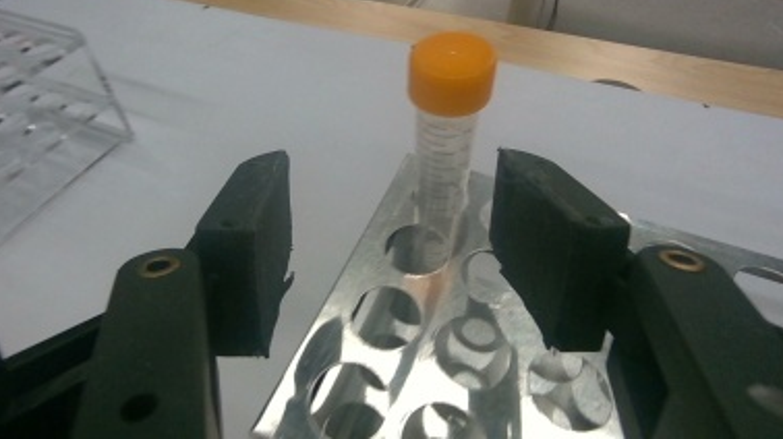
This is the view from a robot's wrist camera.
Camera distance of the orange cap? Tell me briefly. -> Around 105 mm.
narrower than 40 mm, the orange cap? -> Yes
